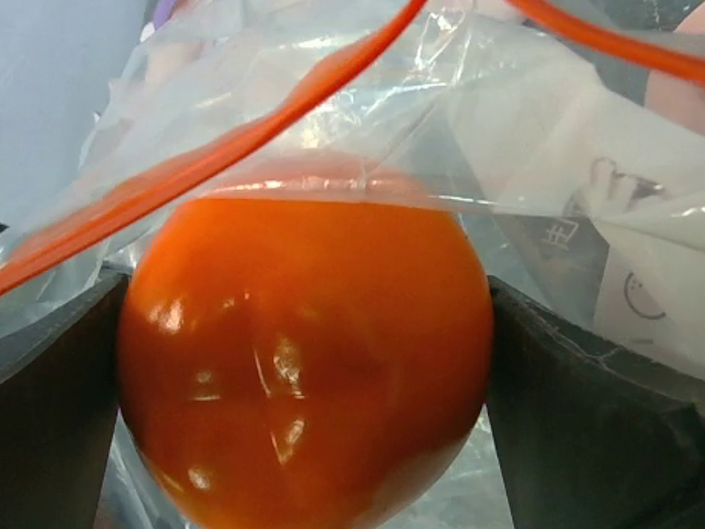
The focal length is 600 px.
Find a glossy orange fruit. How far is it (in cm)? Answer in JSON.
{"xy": [305, 344], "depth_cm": 10.2}
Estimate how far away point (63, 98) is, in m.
0.689
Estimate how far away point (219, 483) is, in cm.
10.5
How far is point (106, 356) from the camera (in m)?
0.124
